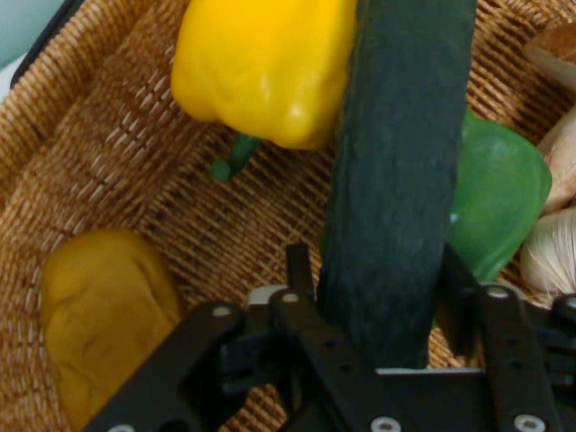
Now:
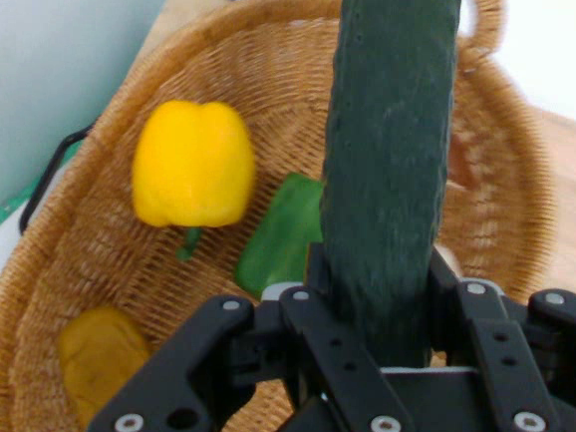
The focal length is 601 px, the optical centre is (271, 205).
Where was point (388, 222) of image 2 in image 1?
moved
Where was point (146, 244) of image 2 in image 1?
[190, 146]
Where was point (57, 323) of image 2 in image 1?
[47, 239]
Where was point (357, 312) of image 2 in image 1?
moved
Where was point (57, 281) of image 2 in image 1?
[54, 177]
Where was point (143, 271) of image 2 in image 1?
[179, 184]
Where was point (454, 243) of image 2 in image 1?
out of view
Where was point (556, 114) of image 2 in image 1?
out of view
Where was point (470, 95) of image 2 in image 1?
out of view
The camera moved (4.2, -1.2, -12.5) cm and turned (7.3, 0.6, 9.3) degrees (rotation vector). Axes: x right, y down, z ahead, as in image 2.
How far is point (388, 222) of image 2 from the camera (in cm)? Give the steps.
Same point in image 1: it moved, so can't triangulate
Estimated depth ≈ 15.4 cm
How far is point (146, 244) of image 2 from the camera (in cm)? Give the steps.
Same point in image 1: (190, 146)
Lens distortion: small
With the camera's turn undone = (190, 146) rotated by (-7.3, -0.6, -9.3) degrees = (182, 237)
Shift in x = 182 - 146 = 36 px
Pixels from centre = 182 - 271 = -89 px
Depth = (focal length * move right - pixels from centre * move ahead) / shift = (601 * 4.2 - (-89) * (-12.5)) / 36 = (2524.2 - 1112.5) / 36 = 1411.7 / 36 = 39.2 cm
